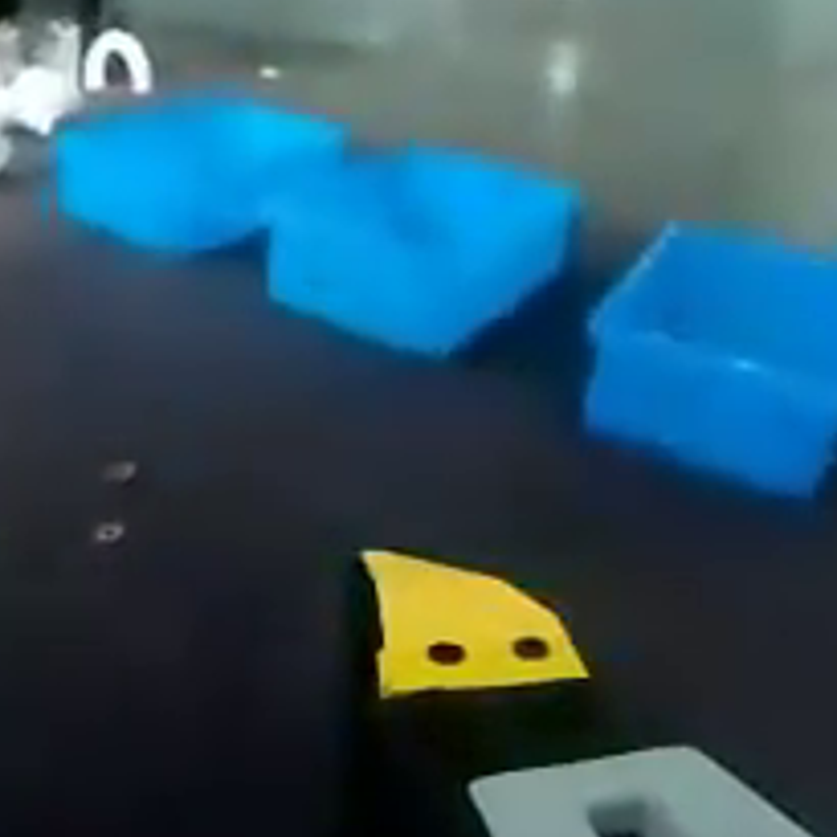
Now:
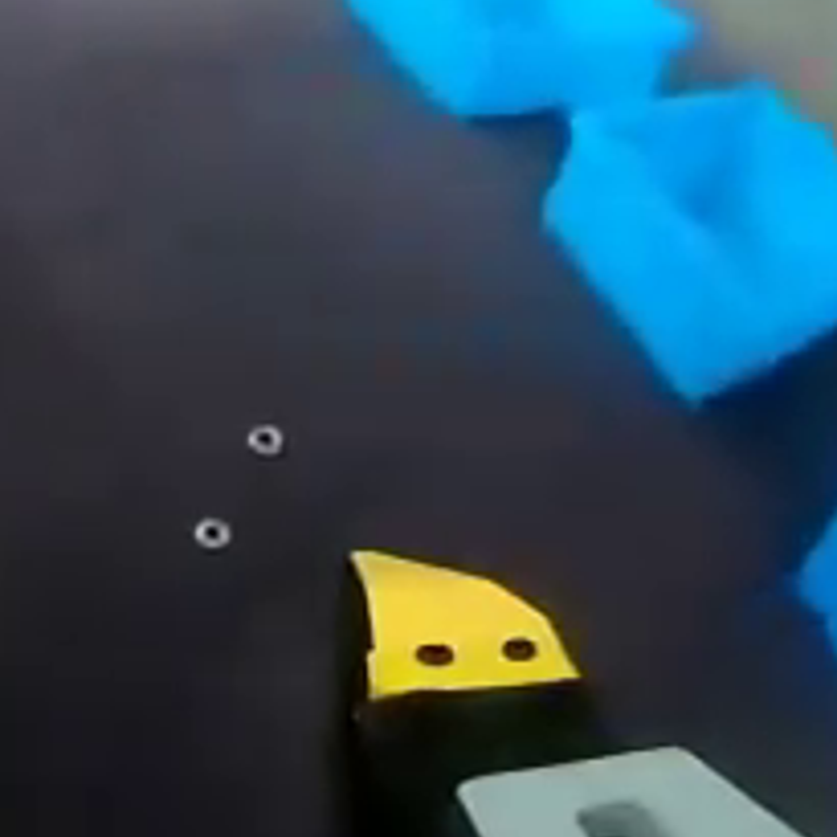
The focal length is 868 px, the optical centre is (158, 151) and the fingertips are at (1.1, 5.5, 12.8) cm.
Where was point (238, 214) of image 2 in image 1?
[35, 357]
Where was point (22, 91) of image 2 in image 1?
out of view
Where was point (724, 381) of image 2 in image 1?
[467, 332]
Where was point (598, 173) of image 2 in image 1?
[312, 239]
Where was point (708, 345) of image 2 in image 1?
[443, 316]
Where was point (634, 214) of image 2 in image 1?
[354, 252]
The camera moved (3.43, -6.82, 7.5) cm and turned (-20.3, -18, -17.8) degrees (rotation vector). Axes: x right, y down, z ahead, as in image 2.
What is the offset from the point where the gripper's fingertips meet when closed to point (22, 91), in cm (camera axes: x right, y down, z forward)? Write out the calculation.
Match in image 1: out of view, so can't triangulate
Depth ≈ 35.2 cm
Right of the camera = (x − centre x) × depth ÷ focal length = (22 − 158) × 35.2 ÷ 868 = -5.5 cm
Down from the camera = (y − centre y) × depth ÷ focal length = (91 − 151) × 35.2 ÷ 868 = -2.4 cm
From the fingertips = (right, down, depth) − fingertips = (-5.5, -2.4, 35.2) − (1.1, 5.5, 12.8) = (-6.6, -7.9, 22.4) cm
Would closing now pinch that exact spot? no
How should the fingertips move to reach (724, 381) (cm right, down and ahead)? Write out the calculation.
Match in image 1: (467, 332)
Lens distortion: too large to triangulate
Depth ≈ 26.1 cm
Right of the camera ≈ 20.8 cm
Down from the camera ≈ 8.5 cm
From the fingertips = (right, down, depth) − fingertips = (20.8, 8.5, 26.1) − (1.1, 5.5, 12.8) = (19.7, 3.0, 13.3) cm
Would closing now pinch that exact spot? no
